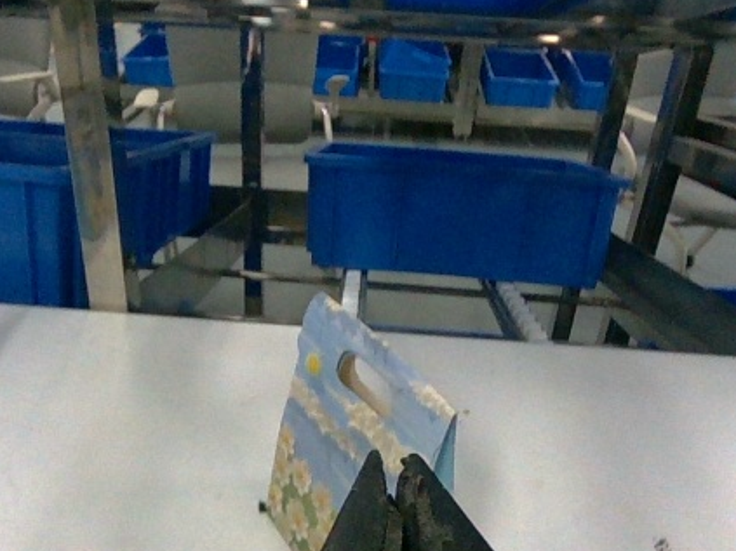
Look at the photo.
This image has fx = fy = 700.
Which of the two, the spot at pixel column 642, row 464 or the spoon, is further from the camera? Not in the image
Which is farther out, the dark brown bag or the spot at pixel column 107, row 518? Dark brown bag not found
